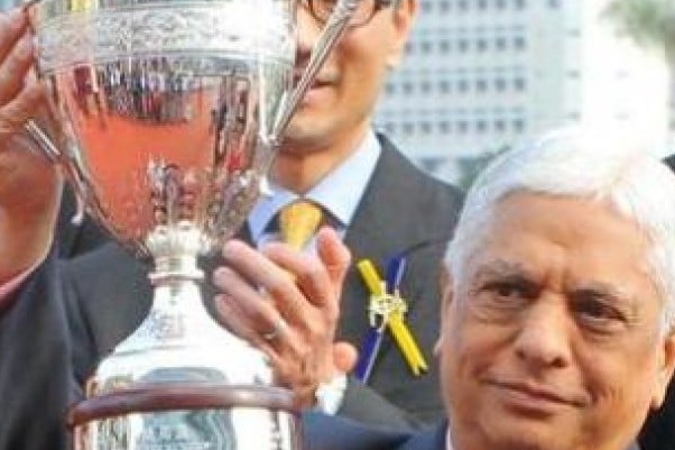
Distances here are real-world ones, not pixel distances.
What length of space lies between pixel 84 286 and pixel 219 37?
2313mm

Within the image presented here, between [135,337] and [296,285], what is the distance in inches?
33.6

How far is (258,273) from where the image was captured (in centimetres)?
1155

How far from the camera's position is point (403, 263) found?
13.6 meters

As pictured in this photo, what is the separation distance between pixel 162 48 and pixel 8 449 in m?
0.97

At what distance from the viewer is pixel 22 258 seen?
11.3 m

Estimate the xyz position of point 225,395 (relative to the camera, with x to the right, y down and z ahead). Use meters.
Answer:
(-0.15, 0.23, 10.46)

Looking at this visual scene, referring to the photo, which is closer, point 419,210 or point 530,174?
point 530,174

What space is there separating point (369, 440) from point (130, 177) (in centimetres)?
122

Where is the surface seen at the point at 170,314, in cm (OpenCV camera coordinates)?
(-23, 13, 1075)

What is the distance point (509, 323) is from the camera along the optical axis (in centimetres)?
1154

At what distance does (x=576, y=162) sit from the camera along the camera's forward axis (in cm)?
1164

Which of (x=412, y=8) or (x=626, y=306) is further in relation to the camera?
(x=412, y=8)

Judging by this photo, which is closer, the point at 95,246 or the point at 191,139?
the point at 191,139

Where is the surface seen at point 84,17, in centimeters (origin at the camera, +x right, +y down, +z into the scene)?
(-35, -29, 1073)

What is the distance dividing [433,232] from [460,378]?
222 centimetres

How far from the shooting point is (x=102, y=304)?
1294 centimetres

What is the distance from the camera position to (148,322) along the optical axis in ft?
35.4

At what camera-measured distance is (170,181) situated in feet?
35.4

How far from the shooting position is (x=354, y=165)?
45.7ft

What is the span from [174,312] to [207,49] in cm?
37
